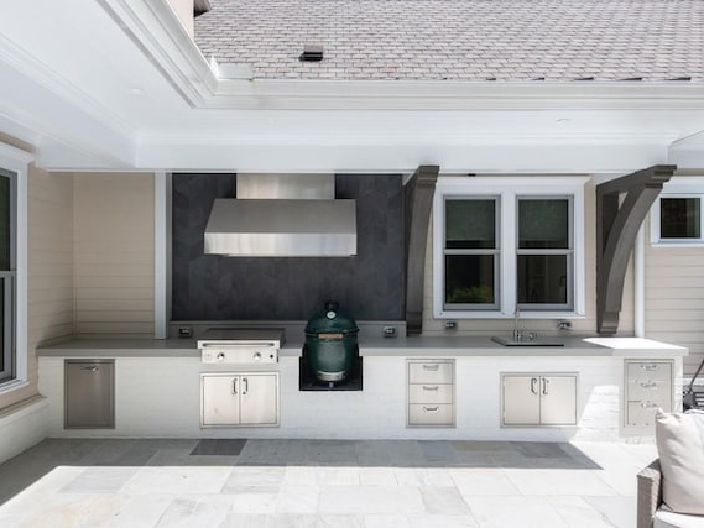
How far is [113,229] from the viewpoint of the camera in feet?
18.9

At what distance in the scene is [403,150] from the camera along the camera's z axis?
487 centimetres

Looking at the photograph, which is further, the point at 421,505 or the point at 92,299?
the point at 92,299

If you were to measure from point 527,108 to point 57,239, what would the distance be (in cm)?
464

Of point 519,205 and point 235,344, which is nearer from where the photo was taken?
point 235,344

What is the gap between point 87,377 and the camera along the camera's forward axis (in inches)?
199

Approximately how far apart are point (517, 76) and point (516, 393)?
2869 mm

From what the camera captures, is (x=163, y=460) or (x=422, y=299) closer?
(x=163, y=460)

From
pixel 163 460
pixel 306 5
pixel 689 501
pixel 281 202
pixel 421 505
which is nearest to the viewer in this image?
pixel 689 501

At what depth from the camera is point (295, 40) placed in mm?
4797

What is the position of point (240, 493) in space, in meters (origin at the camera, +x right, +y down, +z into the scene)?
(-0.80, 1.66, 3.88)

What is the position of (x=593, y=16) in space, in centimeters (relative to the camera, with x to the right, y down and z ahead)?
(266, -273, 596)

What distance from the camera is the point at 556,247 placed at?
19.7 ft

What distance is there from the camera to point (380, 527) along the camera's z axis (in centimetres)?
338

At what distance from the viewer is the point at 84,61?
3027mm

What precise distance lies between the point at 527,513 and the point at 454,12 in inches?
206

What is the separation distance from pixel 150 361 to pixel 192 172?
1868 millimetres

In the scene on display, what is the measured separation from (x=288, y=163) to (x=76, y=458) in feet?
10.3

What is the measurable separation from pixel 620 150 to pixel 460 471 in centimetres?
314

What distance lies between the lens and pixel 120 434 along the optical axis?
16.6ft

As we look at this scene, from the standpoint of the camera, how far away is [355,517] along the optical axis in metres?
3.51

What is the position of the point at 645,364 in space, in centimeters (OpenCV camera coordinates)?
(275, 94, 506)

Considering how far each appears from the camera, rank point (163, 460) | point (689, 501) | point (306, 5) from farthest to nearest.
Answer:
1. point (306, 5)
2. point (163, 460)
3. point (689, 501)
